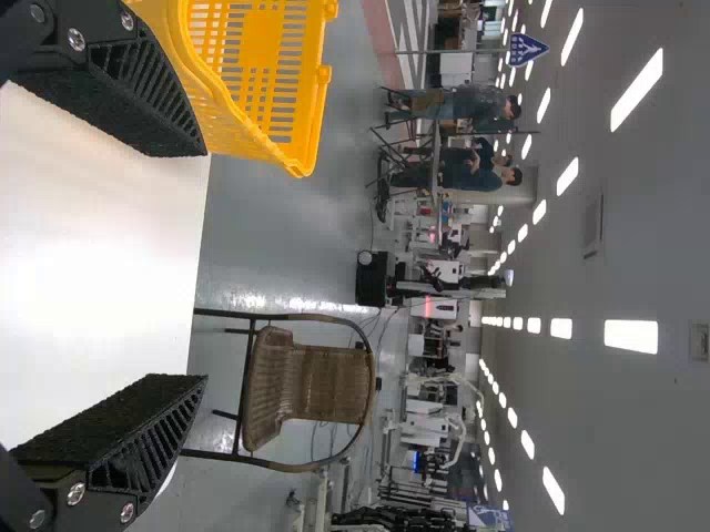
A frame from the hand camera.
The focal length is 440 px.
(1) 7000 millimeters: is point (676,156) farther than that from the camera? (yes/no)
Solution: no
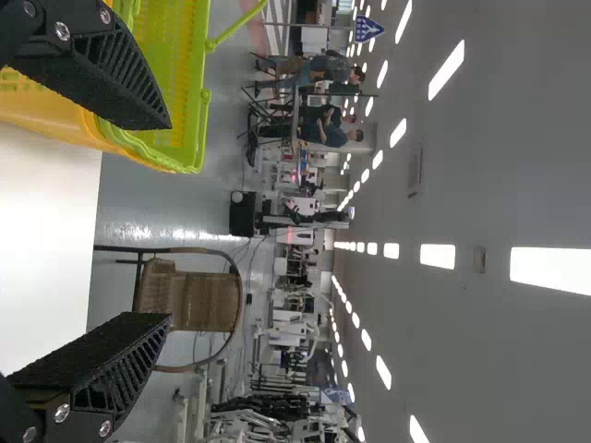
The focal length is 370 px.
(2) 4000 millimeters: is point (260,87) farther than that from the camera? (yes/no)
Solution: yes
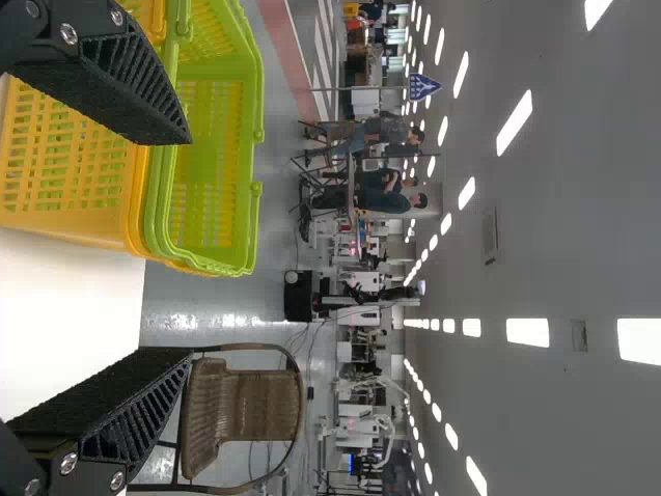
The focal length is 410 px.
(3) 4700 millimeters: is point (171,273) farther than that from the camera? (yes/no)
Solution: no
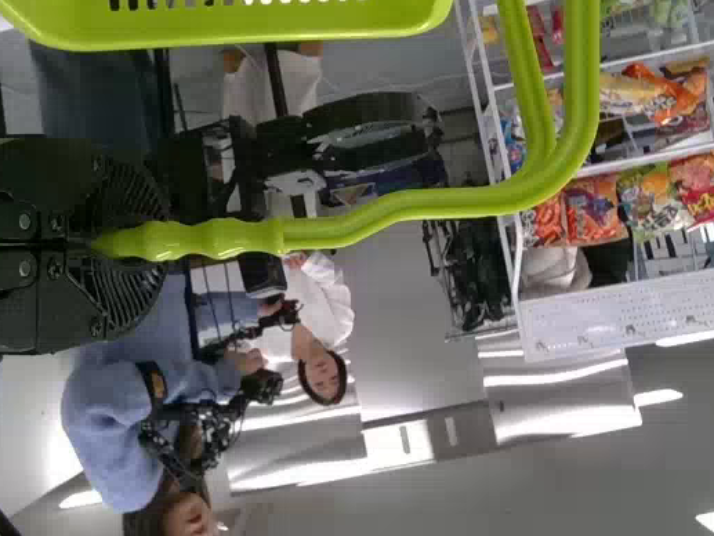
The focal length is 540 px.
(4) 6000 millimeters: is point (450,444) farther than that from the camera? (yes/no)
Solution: no
